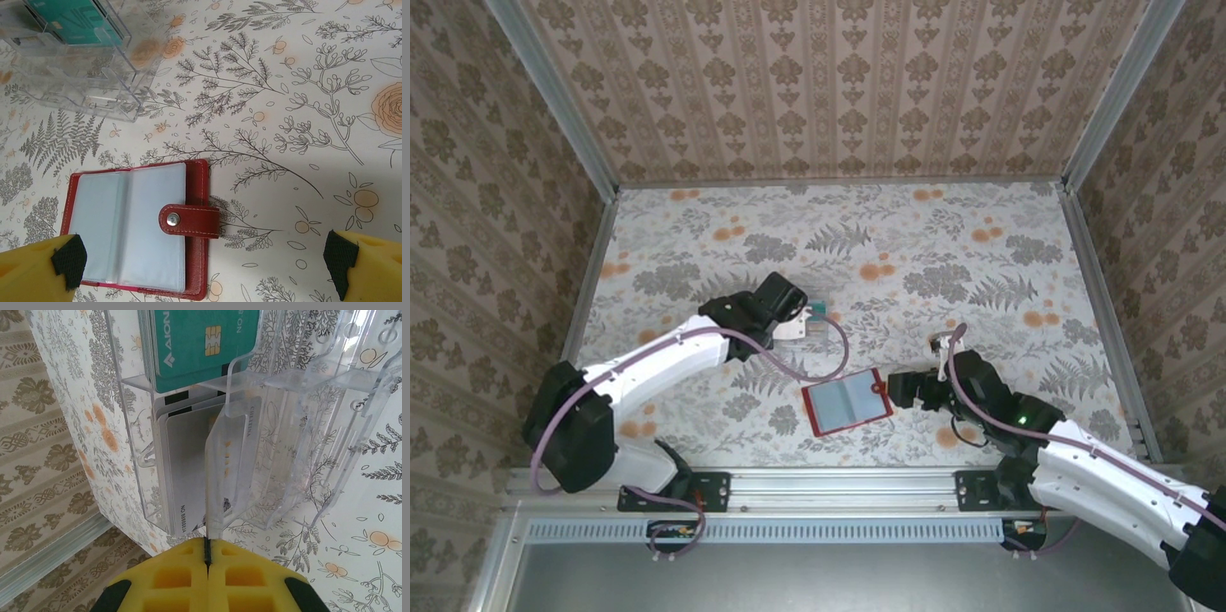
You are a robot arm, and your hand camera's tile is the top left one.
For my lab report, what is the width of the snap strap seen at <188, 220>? 2.1 cm
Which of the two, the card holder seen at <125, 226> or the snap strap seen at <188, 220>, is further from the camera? The card holder
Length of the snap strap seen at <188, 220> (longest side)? 4.4 cm
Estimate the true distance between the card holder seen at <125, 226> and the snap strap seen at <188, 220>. 6.8 cm
